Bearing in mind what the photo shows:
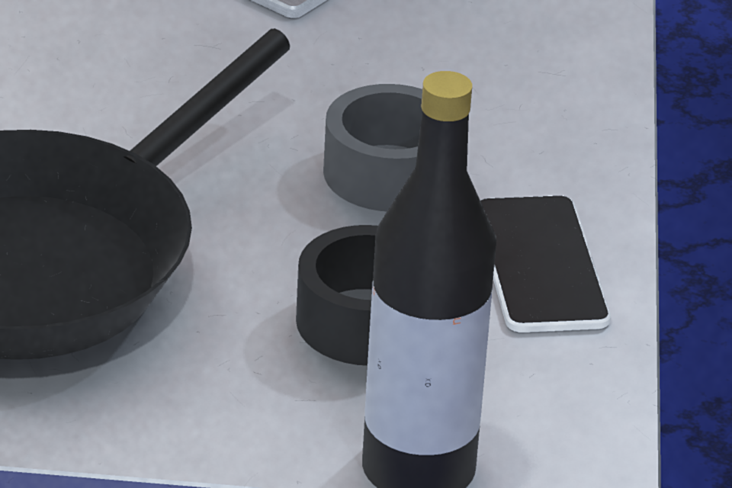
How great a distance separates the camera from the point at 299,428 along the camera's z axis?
6.638 ft

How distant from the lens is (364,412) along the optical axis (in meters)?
1.975

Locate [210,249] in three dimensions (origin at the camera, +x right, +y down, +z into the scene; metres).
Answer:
(-0.112, 0.004, 2.183)

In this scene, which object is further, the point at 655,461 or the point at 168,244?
the point at 168,244

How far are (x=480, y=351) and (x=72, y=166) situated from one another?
43.2 centimetres

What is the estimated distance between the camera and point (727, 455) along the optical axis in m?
3.343

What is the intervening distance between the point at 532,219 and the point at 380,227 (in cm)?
35.1

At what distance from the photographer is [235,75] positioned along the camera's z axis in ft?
7.397

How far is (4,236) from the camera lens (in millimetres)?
2177

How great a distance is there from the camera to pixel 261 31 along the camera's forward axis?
2.425 metres

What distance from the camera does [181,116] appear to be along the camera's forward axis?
222.4 centimetres

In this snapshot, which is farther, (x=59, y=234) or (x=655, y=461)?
(x=59, y=234)

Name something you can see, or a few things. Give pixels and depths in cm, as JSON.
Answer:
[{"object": "phone", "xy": [544, 265], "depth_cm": 217.2}]

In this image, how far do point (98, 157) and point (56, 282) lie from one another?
0.119 metres

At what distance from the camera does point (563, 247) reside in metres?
2.191

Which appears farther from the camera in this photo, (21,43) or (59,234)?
(21,43)

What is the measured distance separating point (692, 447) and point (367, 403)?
4.743ft

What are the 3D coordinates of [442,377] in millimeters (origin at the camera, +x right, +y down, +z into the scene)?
(49, 84, 1909)
